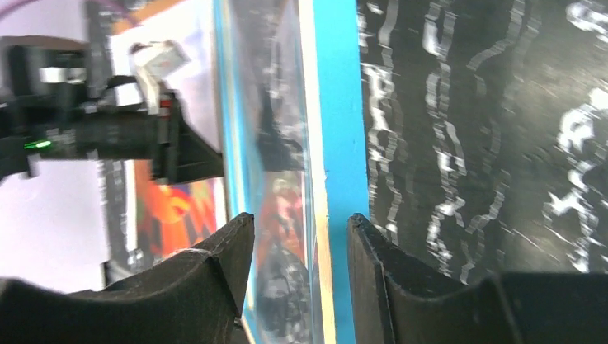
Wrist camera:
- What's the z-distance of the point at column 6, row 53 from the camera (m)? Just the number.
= 0.313
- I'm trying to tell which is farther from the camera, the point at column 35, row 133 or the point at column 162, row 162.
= point at column 162, row 162
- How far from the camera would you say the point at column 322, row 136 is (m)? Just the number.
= 0.145
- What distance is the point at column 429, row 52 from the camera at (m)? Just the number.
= 0.293
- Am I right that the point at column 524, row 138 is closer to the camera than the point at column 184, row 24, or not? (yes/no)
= yes
